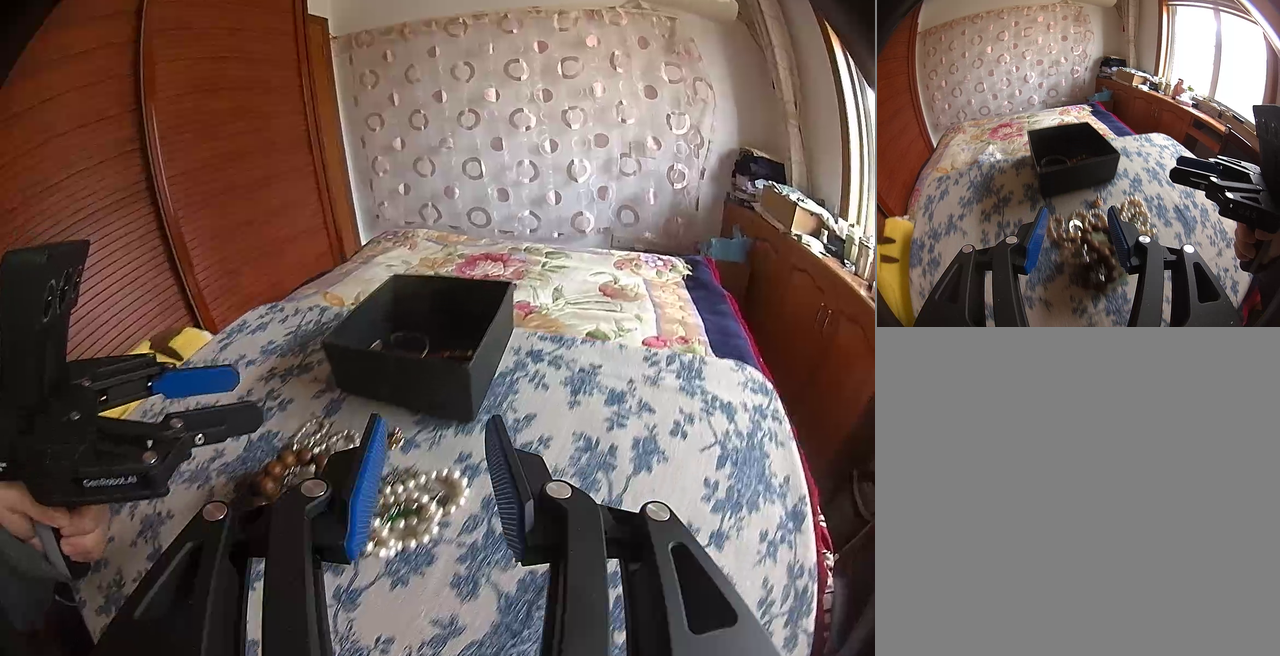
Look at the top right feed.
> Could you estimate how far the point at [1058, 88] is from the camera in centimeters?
Approx. 185.9 cm.
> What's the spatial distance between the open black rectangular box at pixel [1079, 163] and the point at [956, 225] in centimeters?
Approx. 21.4 cm.
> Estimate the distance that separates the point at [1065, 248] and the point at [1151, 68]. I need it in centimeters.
Approx. 216.8 cm.
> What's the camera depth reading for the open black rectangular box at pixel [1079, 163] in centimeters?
Approx. 20.8 cm.
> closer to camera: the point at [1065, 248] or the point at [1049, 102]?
The point at [1065, 248].
